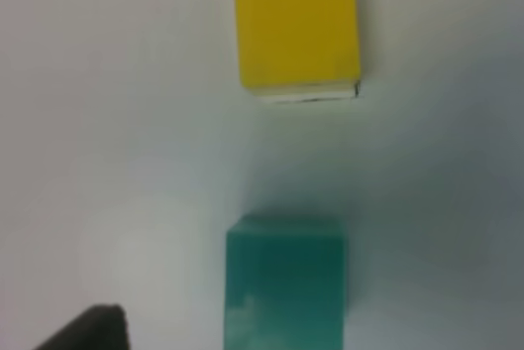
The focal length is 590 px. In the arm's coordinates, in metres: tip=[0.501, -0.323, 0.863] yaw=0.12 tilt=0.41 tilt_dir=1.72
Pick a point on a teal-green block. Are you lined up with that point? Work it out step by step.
Teal-green block: at (283, 283)
Where the gripper would land: (331, 276)
Error right in the picture ≈ -0.015 m
Error up in the picture ≈ -0.002 m
Picture right, in the arm's axes = (cos(yaw), sin(yaw)) = (cos(0.12), sin(0.12)) = (0.993, 0.120)
Picture up, in the arm's axes = (-sin(yaw), cos(yaw)) = (-0.120, 0.993)
Move = error right × picture right + error up × picture up = -0.015 × (0.993, 0.120) + (-0.002) × (-0.120, 0.993) = (-0.015, -0.004) m
Goal = tip + move = (0.501, -0.323) + (-0.015, -0.004) = (0.486, -0.327) m
Length of the move = √((-0.015)² + (-0.004)²) = 0.016 m
Lined up (within 0.02 m)? 0.016 < 0.02, so yes
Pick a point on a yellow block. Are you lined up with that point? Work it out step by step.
Yellow block: at (295, 24)
Where the gripper would land: (331, 276)
Error right in the picture ≈ -0.010 m
Error up in the picture ≈ 0.082 m
Picture right, in the arm's axes = (cos(yaw), sin(yaw)) = (cos(0.12), sin(0.12)) = (0.993, 0.120)
Picture up, in the arm's axes = (-sin(yaw), cos(yaw)) = (-0.120, 0.993)
Move = error right × picture right + error up × picture up = -0.010 × (0.993, 0.120) + 0.082 × (-0.120, 0.993) = (-0.020, 0.080) m
Goal = tip + move = (0.501, -0.323) + (-0.020, 0.080) = (0.481, -0.243) m
Length of the move = √((-0.020)² + 0.080²) = 0.082 m
Lined up (within 0.02 m)? 0.082 ≥ 0.02, so no
